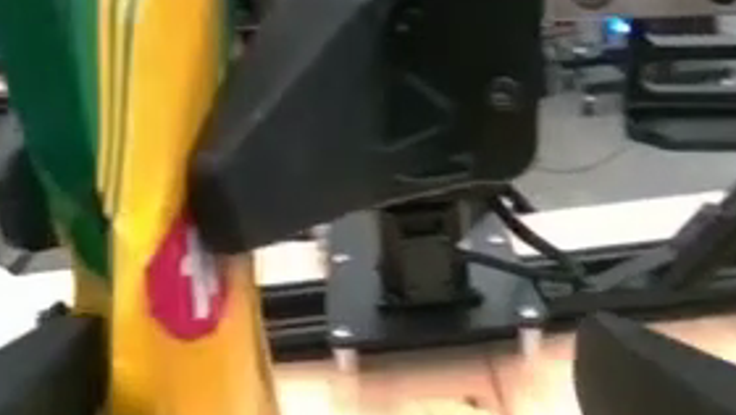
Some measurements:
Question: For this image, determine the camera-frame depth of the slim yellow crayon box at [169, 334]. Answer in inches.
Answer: 3.4

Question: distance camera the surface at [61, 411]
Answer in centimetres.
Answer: 8.8

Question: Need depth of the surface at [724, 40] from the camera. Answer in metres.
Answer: 0.156

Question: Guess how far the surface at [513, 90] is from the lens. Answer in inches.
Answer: 5.5

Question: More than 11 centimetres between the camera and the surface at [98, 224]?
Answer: nope

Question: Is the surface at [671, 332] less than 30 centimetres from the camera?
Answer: nope

